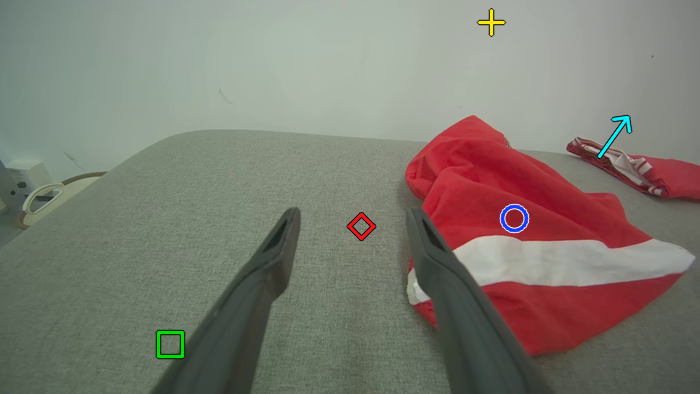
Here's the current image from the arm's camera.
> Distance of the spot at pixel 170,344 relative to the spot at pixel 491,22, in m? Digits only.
0.668
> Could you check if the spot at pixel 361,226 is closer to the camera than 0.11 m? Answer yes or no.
No
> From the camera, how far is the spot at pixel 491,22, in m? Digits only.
0.499
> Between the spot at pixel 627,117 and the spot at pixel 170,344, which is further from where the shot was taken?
spot at pixel 627,117
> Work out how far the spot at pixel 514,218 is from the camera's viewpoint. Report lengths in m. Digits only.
0.208
